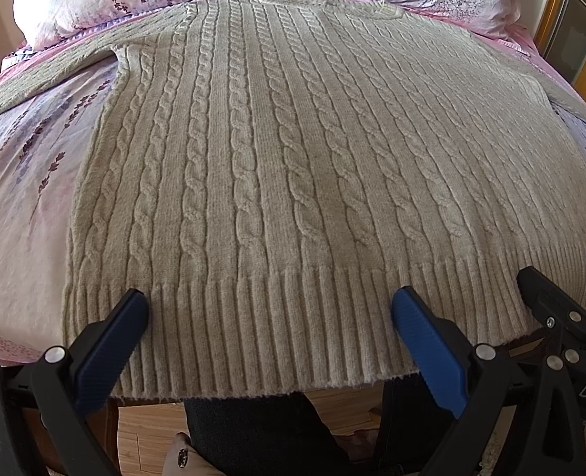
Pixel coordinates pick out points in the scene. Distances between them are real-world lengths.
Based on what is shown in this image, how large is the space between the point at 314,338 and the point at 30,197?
190 millimetres

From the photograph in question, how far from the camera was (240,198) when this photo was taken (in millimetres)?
133

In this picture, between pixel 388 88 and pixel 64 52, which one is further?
pixel 64 52

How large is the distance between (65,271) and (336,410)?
2.287 ft

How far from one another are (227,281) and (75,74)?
285mm

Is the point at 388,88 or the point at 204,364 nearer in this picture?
the point at 204,364

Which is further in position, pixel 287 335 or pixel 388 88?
pixel 388 88

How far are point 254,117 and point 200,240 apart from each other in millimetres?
85

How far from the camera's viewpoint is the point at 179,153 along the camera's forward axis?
14.7cm

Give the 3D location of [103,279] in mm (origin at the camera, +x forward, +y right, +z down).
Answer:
(109, -83, 20)

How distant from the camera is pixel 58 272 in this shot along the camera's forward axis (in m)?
0.112

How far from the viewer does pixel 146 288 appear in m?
0.110

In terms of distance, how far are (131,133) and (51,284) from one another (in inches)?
4.07

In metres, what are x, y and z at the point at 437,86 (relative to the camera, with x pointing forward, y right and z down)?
(0.207, 0.128, -0.127)

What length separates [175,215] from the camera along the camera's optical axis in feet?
0.419

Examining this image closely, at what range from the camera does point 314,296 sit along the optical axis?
116mm

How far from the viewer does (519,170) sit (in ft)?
0.543

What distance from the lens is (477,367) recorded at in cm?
6.3

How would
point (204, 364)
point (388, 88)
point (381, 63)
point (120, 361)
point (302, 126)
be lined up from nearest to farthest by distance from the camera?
point (120, 361), point (204, 364), point (302, 126), point (388, 88), point (381, 63)

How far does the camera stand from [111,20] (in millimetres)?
283

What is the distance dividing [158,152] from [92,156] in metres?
0.046

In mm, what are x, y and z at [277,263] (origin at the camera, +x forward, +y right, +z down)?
(121, -7, 10)

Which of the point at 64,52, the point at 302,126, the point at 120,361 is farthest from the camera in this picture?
the point at 64,52
